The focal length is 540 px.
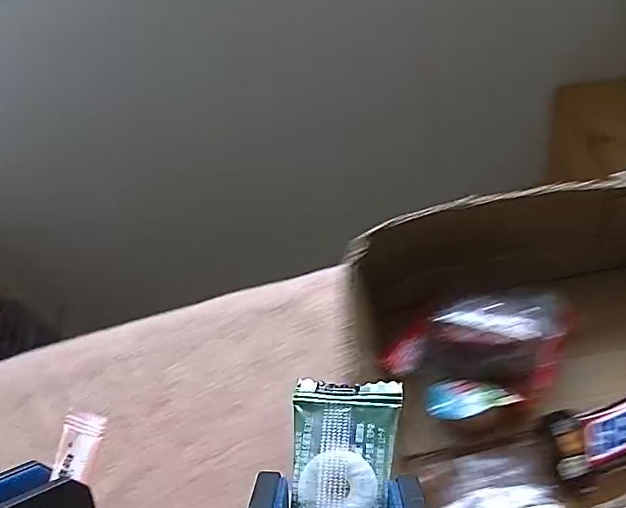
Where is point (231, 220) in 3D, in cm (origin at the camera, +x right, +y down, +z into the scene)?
(-13.2, -5.6, 87.6)

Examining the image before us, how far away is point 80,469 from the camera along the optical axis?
274 mm

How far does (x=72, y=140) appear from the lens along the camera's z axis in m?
0.696

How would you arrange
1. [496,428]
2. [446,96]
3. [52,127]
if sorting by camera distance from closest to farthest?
[496,428], [52,127], [446,96]

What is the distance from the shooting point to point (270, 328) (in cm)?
29.6

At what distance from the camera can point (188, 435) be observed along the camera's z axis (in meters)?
0.270

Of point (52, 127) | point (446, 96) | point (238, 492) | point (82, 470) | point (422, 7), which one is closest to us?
point (238, 492)

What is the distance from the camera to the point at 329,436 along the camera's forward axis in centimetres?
12.0

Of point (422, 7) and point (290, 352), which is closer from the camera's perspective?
point (290, 352)

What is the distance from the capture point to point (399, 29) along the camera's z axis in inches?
25.26

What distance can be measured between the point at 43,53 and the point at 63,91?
0.063 meters

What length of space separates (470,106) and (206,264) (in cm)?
51.6

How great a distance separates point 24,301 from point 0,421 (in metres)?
0.717

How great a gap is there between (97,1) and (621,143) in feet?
2.217

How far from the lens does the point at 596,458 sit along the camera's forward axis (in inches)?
7.39

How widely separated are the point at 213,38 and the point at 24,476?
0.575 metres

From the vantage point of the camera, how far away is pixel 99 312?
1.008 metres

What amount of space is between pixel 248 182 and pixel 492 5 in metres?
0.434

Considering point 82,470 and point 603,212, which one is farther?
point 82,470

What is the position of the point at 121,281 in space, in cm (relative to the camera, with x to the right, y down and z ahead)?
(-35.0, 4.2, 94.8)

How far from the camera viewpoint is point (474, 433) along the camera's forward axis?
217 millimetres

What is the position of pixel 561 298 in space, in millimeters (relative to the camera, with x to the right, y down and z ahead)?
(127, 19, 256)

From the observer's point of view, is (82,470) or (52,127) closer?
(82,470)
